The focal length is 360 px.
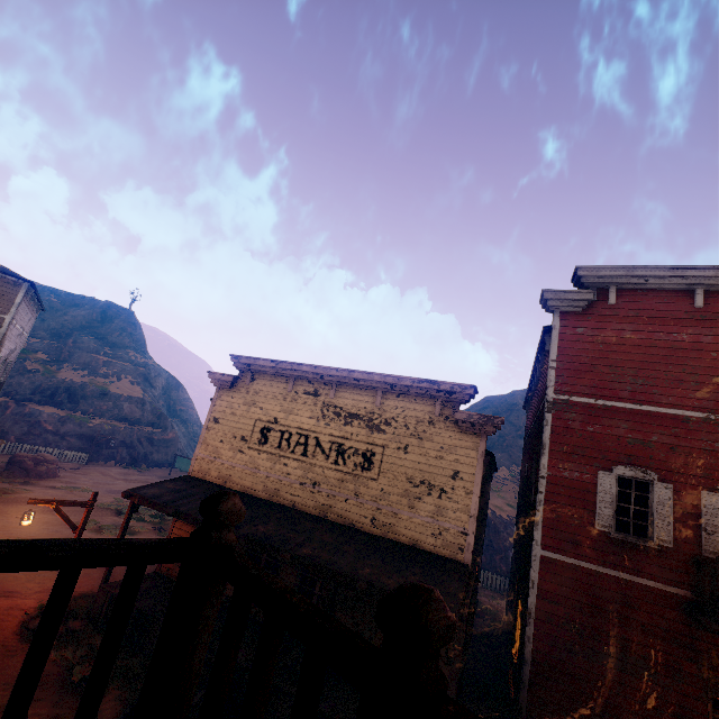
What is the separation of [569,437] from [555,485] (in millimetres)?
1310

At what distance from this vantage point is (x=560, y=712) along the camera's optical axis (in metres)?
7.91

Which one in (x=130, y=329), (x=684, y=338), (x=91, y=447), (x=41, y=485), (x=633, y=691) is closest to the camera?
(x=633, y=691)

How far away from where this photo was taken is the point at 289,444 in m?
12.2

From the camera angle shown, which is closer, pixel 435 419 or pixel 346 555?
pixel 346 555

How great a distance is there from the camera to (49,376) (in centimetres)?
3888

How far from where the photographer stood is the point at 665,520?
827 centimetres

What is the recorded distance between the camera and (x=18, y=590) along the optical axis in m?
11.2

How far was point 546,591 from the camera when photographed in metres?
8.66

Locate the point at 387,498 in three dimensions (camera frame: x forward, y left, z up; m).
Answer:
(10.54, -0.81, -4.07)

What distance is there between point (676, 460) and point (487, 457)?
4.32m

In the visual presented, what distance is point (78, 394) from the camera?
38719 mm

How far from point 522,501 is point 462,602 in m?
7.61

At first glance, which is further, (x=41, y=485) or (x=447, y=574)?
(x=41, y=485)

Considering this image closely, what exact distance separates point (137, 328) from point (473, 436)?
65.7 metres

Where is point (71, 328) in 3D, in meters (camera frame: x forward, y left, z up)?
(52.28, 41.91, 4.49)

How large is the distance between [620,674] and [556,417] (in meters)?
5.62

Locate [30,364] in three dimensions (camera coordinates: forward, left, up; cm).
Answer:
(3956, 3616, -56)

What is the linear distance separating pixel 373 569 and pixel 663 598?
21.0 ft

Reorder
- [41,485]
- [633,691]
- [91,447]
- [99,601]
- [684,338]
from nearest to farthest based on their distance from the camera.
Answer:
[633,691] → [684,338] → [99,601] → [41,485] → [91,447]

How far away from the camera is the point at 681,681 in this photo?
24.3ft

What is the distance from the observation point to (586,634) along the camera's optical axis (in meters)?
8.16
